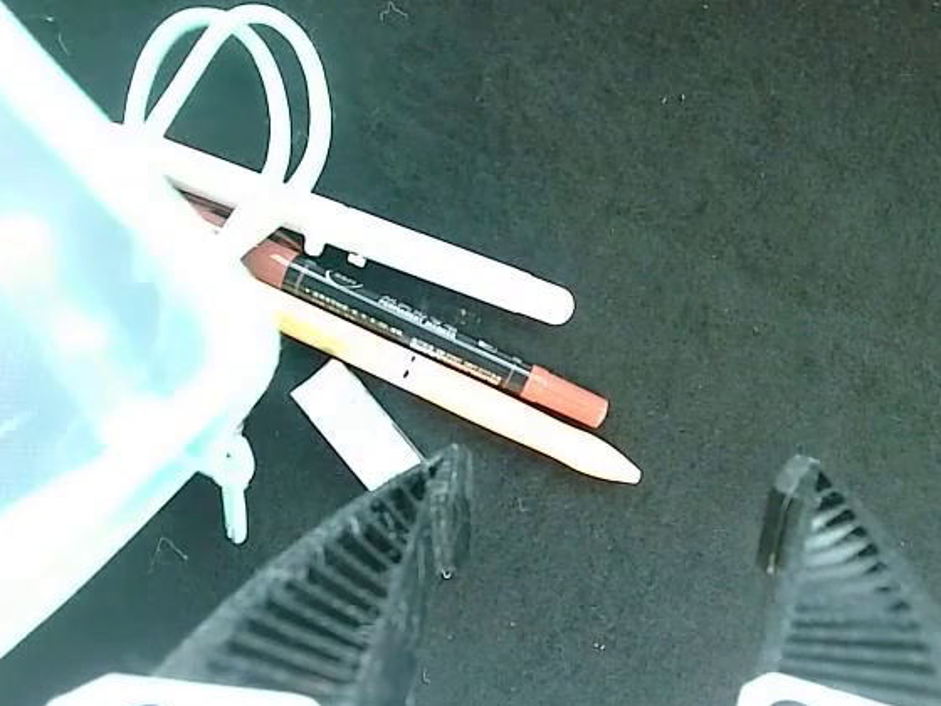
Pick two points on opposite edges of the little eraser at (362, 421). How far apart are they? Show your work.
True size: about 1.7 cm
Endpoints: (333, 446), (381, 407)
Apparent size = sqrt((381 - 333)^2 + (446 - 407)^2) = 62 px
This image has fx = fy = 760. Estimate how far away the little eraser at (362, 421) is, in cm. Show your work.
Depth = focal length * true size / apparent size = 760 * 1.7 / 62 = 20.8 cm
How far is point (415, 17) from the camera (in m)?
0.24
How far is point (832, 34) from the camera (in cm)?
25.8
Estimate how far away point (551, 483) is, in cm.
23.4
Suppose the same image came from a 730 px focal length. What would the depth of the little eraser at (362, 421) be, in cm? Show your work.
Depth = focal length * true size / apparent size = 730 * 1.7 / 62 = 20.0 cm
